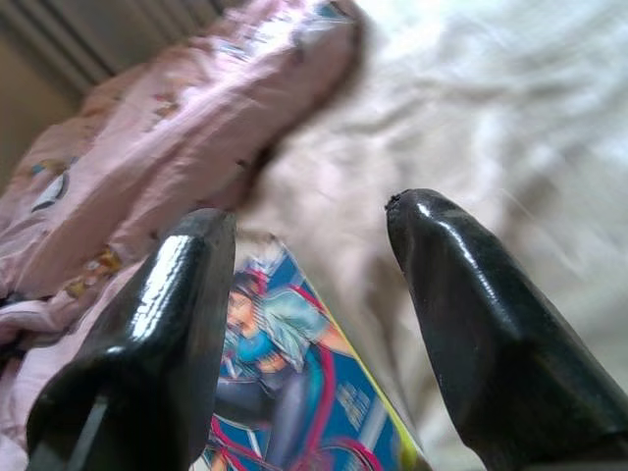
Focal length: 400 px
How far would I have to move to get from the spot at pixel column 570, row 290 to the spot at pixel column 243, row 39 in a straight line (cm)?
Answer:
about 81.4 centimeters
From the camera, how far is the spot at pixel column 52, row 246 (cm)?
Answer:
about 41.0 centimeters
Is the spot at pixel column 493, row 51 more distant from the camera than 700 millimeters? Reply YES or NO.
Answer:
NO
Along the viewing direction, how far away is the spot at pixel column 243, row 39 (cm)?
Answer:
about 82.2 centimeters
